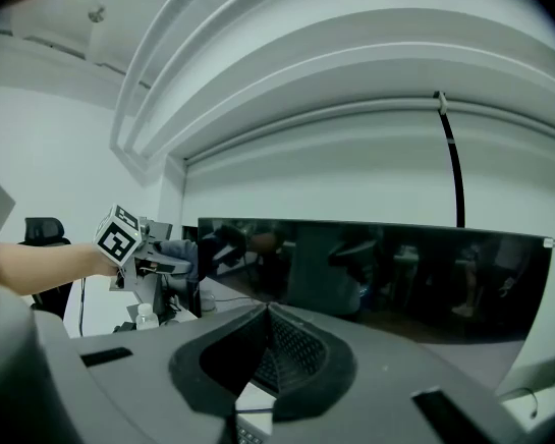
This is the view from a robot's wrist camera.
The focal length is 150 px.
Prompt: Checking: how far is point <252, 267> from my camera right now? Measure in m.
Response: 0.24 m

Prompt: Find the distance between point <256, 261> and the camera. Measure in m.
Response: 0.23 m

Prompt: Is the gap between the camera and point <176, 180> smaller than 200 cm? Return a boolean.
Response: true

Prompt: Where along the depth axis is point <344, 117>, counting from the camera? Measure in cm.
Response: 59 cm

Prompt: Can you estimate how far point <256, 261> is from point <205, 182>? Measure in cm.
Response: 104 cm

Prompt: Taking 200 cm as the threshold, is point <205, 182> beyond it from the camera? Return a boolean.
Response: false

